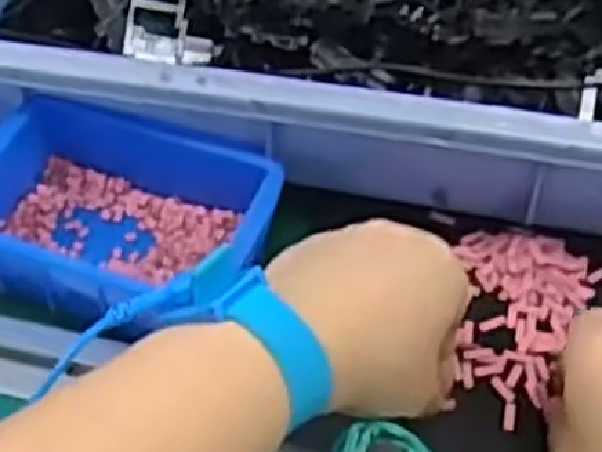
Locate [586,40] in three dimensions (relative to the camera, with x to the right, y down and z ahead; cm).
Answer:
(13.9, -9.2, 53.3)

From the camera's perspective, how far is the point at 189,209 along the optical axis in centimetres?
54.0

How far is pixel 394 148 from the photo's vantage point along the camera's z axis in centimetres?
52.0

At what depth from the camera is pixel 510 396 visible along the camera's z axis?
0.47 metres

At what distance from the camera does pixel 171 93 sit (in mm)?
485

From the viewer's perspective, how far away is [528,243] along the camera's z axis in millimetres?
519

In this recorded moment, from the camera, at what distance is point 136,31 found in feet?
1.78

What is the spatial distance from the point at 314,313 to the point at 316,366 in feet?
0.19

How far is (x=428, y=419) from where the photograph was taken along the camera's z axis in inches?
18.10

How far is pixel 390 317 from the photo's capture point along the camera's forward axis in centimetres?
40.5

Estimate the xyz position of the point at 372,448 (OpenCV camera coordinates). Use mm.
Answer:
(24, 79, 383)

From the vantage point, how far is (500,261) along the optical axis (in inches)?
20.29

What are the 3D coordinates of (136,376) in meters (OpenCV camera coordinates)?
(-0.051, 0.046, 0.321)
